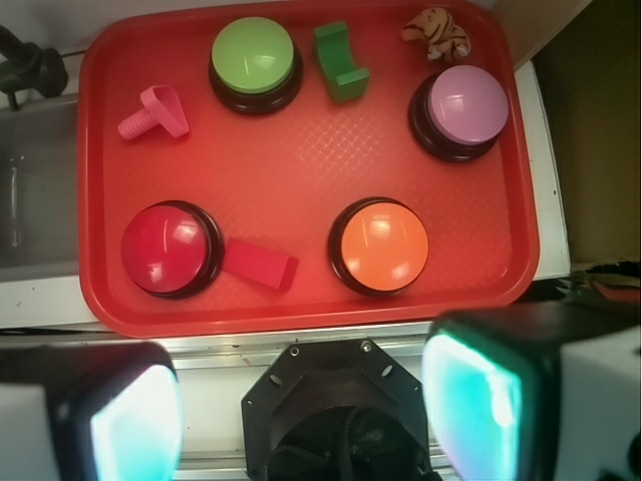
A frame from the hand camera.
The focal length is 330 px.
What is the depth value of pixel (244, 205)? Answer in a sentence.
Pixel (244, 205) lies at roughly 304 mm from the camera.
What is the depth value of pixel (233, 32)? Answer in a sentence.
Pixel (233, 32) lies at roughly 275 mm from the camera.
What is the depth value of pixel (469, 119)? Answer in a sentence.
Pixel (469, 119) lies at roughly 271 mm from the camera.
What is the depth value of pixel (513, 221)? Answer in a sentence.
Pixel (513, 221) lies at roughly 300 mm from the camera.
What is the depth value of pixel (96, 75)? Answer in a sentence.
Pixel (96, 75) lies at roughly 304 mm from the camera.
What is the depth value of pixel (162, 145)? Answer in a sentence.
Pixel (162, 145) lies at roughly 307 mm from the camera.
